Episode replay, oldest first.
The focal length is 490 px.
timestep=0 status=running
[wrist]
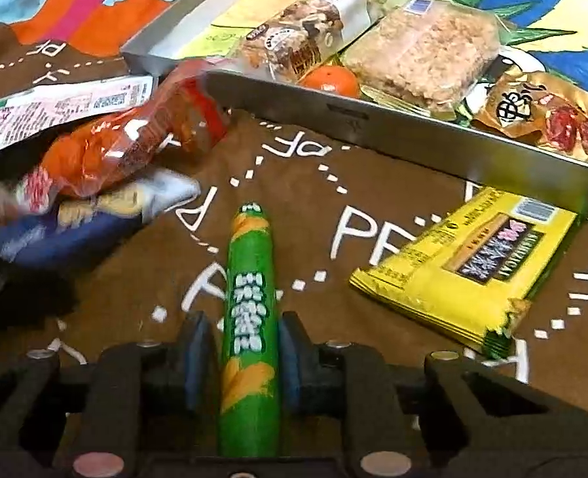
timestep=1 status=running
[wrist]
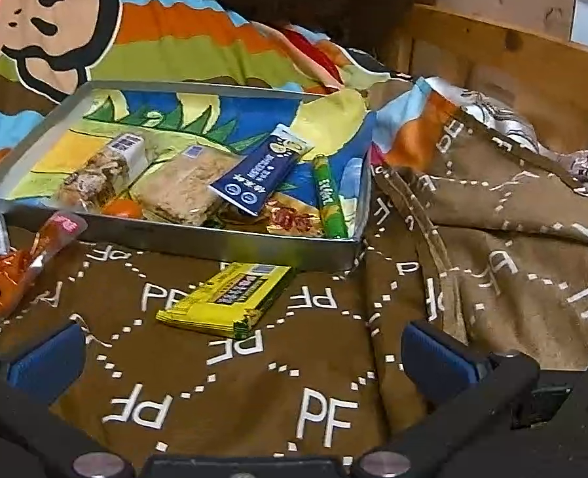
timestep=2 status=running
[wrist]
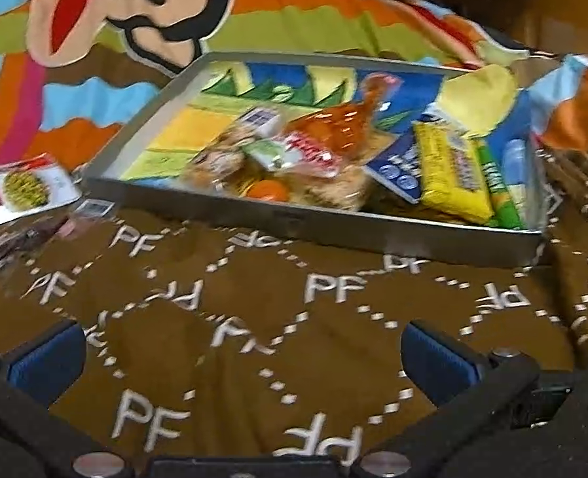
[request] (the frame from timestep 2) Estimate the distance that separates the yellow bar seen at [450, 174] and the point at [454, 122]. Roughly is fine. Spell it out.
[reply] Thirteen centimetres
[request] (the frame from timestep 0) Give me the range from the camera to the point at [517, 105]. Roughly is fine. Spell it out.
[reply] Twenty-four centimetres
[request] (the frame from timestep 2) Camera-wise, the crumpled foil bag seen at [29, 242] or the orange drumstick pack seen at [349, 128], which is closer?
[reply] The crumpled foil bag
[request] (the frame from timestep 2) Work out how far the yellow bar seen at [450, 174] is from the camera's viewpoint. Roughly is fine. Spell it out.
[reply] Thirty-four centimetres
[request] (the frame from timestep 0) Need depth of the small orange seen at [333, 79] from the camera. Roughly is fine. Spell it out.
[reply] Twenty-six centimetres
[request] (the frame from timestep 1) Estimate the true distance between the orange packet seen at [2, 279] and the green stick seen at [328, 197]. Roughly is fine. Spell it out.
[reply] Twenty-six centimetres
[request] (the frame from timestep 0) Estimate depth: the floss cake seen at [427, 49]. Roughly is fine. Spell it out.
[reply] Twenty-seven centimetres
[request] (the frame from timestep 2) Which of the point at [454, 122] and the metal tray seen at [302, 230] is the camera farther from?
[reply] The point at [454, 122]
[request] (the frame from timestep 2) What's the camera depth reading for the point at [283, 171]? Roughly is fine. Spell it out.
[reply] Thirty-seven centimetres
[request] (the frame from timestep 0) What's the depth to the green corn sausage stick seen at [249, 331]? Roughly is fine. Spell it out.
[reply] Thirteen centimetres
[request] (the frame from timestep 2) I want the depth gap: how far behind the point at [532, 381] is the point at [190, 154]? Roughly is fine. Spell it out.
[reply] Thirty-six centimetres
